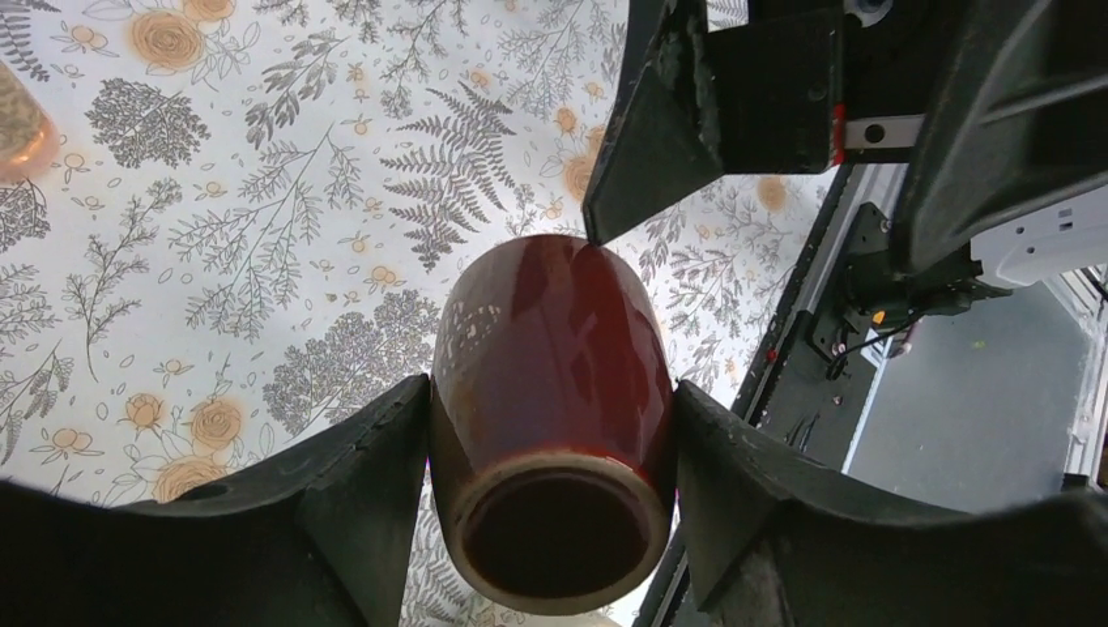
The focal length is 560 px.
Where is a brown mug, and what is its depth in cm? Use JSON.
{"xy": [552, 443], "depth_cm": 9.7}
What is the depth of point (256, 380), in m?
0.361
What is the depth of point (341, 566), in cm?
8.3
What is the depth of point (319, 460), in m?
0.088
